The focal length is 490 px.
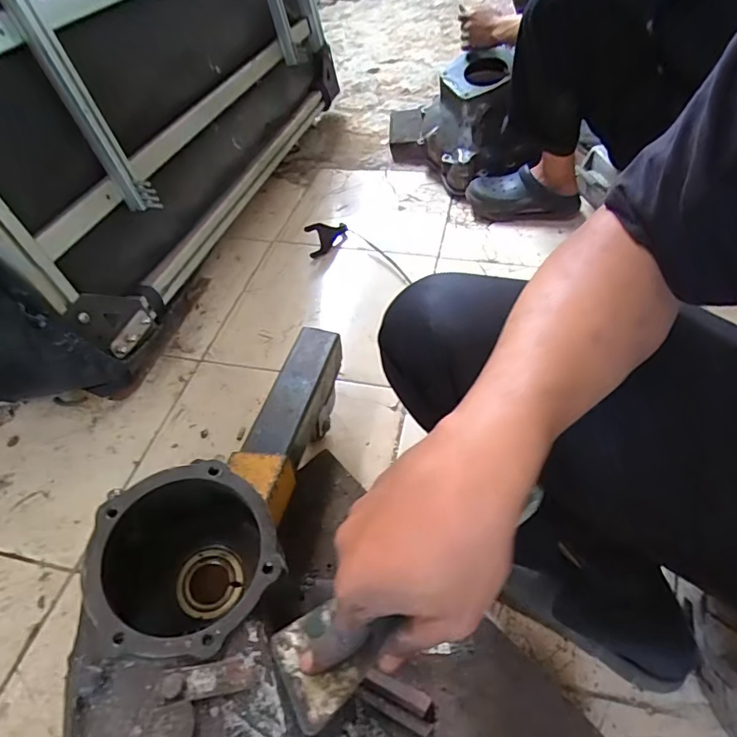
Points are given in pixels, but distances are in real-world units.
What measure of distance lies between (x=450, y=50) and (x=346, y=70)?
35.6 cm

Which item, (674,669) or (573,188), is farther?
(573,188)

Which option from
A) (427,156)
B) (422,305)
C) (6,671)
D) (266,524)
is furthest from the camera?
(427,156)

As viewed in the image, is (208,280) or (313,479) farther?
(208,280)

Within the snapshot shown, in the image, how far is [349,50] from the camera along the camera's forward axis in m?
1.596

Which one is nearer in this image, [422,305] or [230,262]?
[422,305]

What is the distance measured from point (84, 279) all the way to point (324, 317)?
0.442m

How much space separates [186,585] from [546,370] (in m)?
0.390

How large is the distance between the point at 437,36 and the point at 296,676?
73.39 inches

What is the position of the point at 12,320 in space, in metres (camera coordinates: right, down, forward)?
(-0.492, -0.067, 0.677)

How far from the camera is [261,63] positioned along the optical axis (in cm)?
101.6

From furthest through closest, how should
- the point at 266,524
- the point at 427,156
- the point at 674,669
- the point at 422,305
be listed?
the point at 427,156 > the point at 674,669 > the point at 422,305 > the point at 266,524

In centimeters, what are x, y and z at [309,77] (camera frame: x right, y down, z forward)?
(-15.5, -76.4, 128.6)

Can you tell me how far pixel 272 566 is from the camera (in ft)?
1.224

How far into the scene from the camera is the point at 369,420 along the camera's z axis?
81.8 cm

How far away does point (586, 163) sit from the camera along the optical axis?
107.2 centimetres

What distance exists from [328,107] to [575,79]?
2.398ft

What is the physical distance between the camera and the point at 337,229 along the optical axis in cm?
112.1

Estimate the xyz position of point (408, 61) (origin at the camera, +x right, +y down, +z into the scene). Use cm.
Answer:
(12.8, -97.6, 155.9)

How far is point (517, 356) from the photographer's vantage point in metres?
0.283

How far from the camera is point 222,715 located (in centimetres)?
32.2

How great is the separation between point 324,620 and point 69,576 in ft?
1.703

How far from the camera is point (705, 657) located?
49.8 cm
